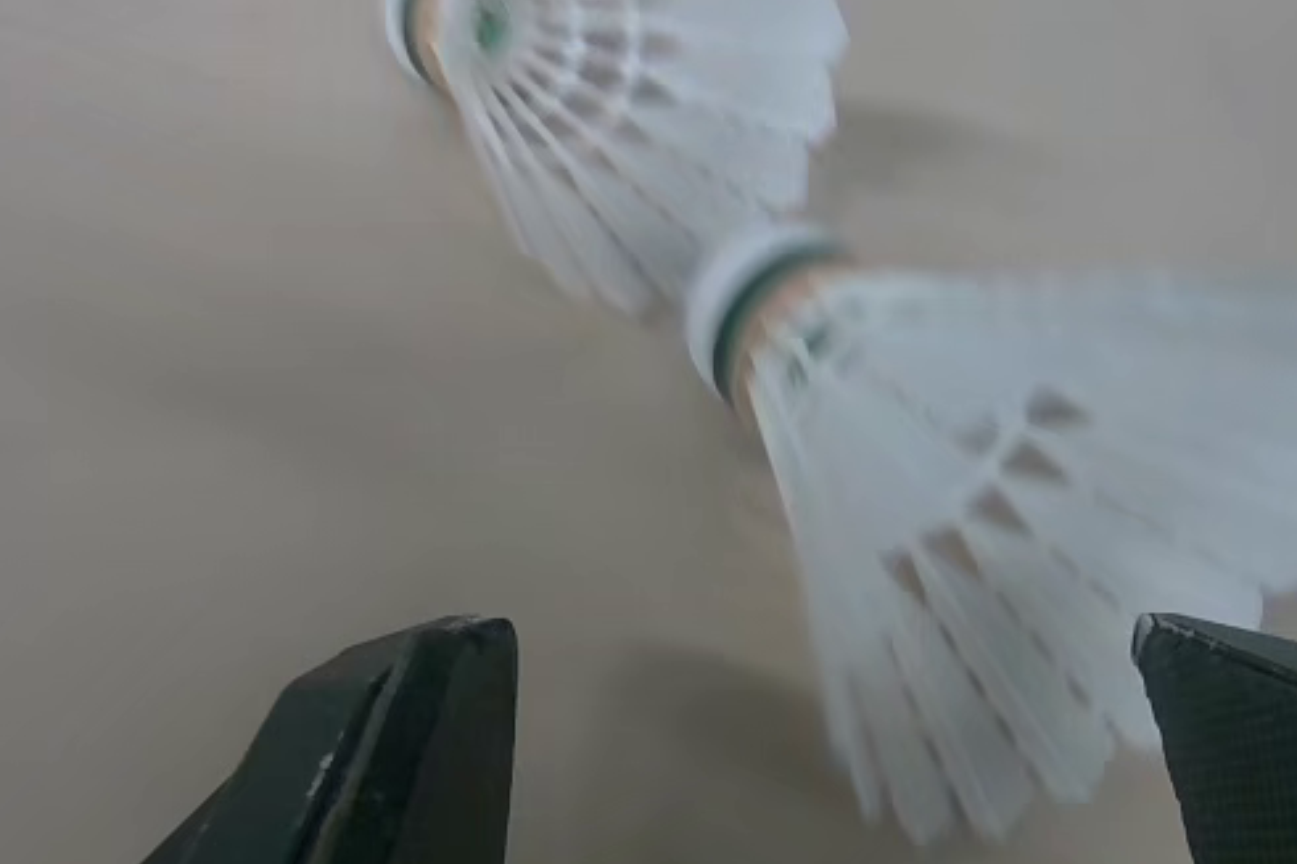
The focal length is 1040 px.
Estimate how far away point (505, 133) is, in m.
0.168
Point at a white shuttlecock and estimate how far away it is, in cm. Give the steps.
Pixel: (632, 67)
Edge pixels: (458, 113), (833, 113)
Apparent size = 833 - 458 = 375 px
Actual size ≈ 6.3 cm
Distance from the camera = focal length × actual size / apparent size = 1040 × 6.3 / 375 = 17.5 cm
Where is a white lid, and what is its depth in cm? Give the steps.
Pixel: (751, 252)
Edge pixels: (690, 352), (795, 226)
Apparent size = √((795 - 690)² + (352 - 226)²) = 164 px
Actual size ≈ 2.1 cm
Distance from the camera = focal length × actual size / apparent size = 1040 × 2.1 / 164 = 13.3 cm
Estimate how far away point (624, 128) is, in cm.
16.4
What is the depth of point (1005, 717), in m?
0.114
